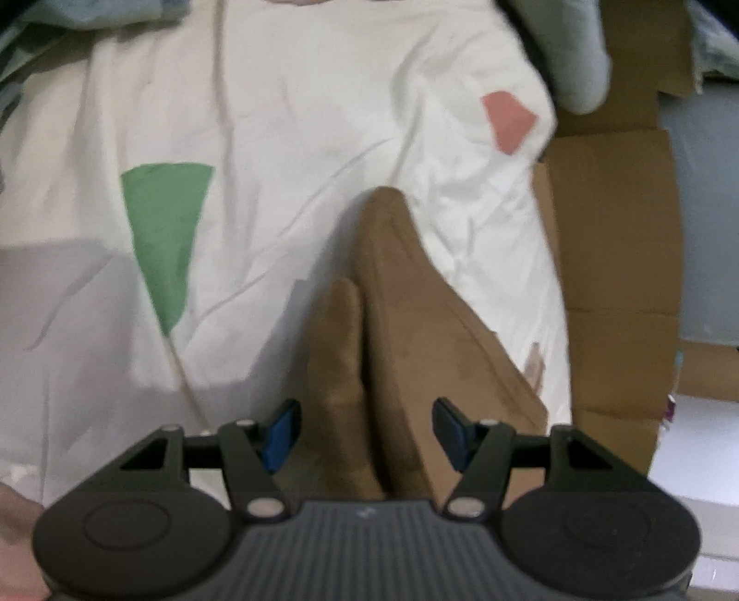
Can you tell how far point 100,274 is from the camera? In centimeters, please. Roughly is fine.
10 centimeters
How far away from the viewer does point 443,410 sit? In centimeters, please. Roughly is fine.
12 centimeters
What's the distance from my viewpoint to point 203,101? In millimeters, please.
112 millimeters
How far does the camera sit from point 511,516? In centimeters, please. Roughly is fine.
5 centimeters
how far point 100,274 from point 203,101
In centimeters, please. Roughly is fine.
8 centimeters
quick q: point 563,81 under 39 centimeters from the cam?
yep
